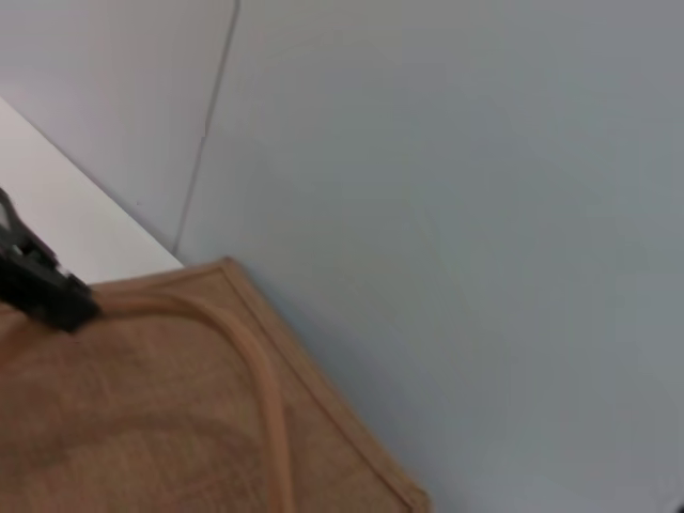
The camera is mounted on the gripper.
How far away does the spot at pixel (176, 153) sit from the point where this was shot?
~54.5 centimetres
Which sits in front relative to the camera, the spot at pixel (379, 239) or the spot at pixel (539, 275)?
The spot at pixel (539, 275)
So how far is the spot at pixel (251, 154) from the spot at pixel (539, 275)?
~23.8 centimetres
